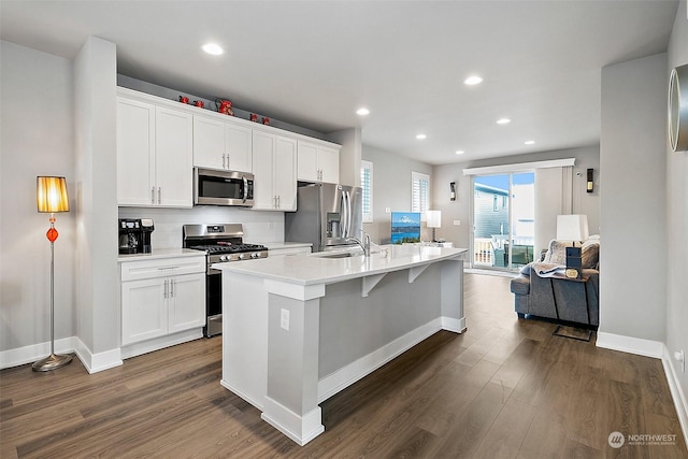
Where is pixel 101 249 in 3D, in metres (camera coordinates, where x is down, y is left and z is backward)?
(0.17, 2.00, -2.87)

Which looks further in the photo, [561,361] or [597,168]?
[597,168]

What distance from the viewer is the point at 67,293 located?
322 cm

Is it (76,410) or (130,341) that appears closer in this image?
(76,410)

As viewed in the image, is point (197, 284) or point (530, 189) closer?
point (197, 284)

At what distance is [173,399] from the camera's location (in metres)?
2.37

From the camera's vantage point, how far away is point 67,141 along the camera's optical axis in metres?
3.18

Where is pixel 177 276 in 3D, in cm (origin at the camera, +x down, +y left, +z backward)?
(46, 160, -335)

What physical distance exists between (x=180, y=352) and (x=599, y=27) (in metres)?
4.39

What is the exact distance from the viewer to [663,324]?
9.89ft

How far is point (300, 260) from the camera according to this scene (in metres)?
2.72

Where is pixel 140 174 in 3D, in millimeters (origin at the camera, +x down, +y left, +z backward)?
(-521, 1937, -3309)

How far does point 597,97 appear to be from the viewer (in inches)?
161

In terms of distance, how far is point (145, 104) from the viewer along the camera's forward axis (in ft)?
10.9

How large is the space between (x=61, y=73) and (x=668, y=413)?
17.6 ft

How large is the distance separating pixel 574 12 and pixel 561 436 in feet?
8.98

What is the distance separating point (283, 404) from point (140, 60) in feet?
10.5

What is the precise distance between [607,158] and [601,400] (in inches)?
85.0

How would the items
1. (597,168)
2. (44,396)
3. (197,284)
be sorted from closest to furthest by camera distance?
(44,396)
(197,284)
(597,168)

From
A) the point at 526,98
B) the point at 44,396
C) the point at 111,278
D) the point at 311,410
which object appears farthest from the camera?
the point at 526,98

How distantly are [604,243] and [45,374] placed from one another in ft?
16.2

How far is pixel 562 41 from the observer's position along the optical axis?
282cm

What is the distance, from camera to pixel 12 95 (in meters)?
2.90
